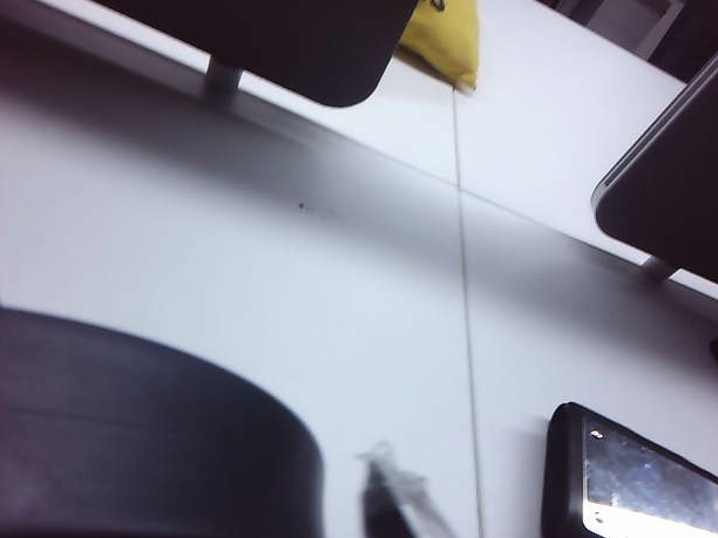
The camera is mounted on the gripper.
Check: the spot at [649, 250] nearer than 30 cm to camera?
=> nope
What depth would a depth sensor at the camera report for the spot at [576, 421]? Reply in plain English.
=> That's 28.5 cm.
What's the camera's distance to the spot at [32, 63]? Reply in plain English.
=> 33.0 cm from the camera.
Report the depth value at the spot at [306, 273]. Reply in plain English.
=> The depth is 30.9 cm.
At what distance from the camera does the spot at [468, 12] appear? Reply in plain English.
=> I'd estimate 58.1 cm.
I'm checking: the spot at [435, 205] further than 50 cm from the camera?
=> nope
